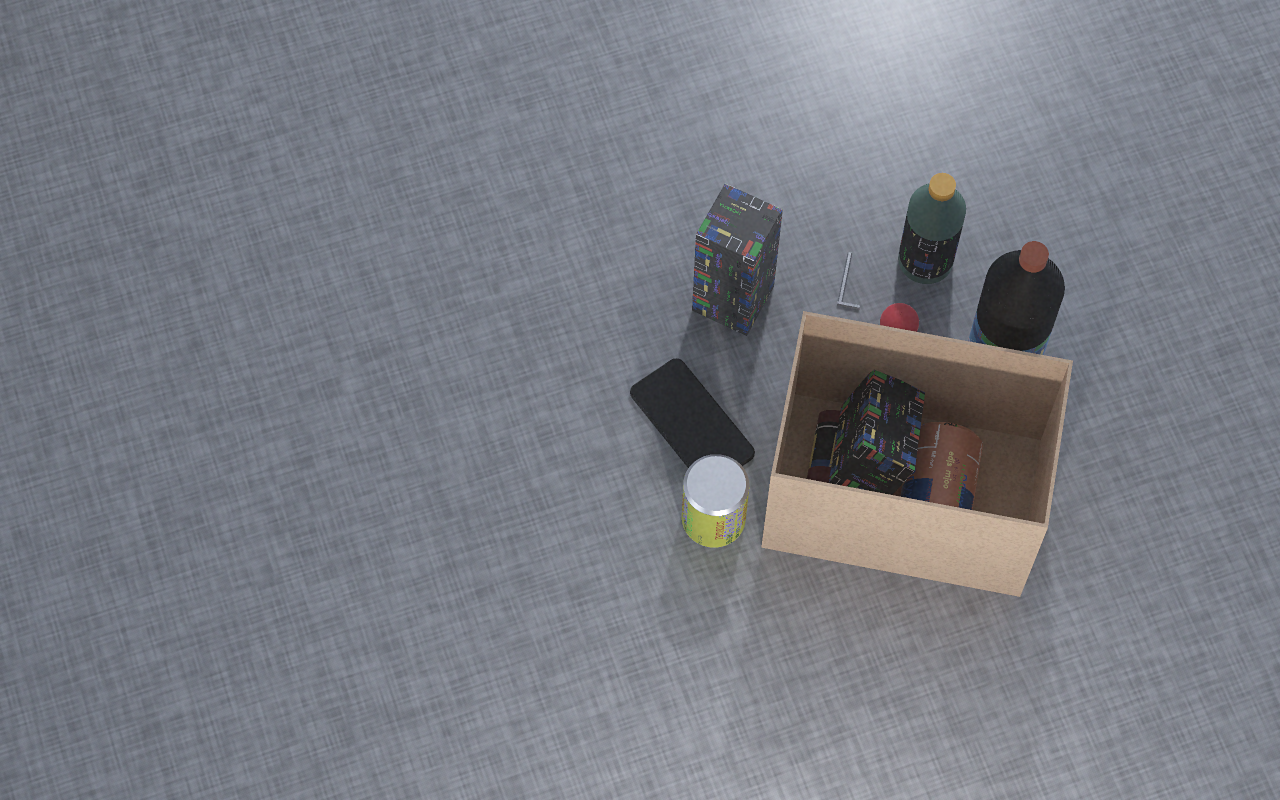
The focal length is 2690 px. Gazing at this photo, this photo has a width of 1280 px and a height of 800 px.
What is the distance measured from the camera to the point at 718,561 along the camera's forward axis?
3.081m

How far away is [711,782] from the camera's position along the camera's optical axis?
2.977 meters

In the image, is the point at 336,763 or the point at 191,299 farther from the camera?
the point at 191,299

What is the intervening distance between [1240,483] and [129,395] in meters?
1.303

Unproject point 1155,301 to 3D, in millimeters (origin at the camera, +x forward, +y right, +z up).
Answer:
(3217, 617, 118)

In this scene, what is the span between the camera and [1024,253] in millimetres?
2893

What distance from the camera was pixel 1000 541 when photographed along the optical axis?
2926 millimetres

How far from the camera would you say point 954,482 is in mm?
3032

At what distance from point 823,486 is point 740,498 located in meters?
0.140

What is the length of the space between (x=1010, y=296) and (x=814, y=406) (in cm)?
32.2

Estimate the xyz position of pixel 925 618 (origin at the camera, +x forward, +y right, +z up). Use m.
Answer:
(3.055, 0.325, -0.248)

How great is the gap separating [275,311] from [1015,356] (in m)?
0.886

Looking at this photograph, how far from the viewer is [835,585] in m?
3.070

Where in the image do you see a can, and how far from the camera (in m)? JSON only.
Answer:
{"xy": [715, 500], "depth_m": 2.993}

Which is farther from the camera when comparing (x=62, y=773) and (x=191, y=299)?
(x=191, y=299)

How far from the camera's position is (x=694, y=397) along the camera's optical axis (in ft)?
10.349

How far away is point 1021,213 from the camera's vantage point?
128.47 inches
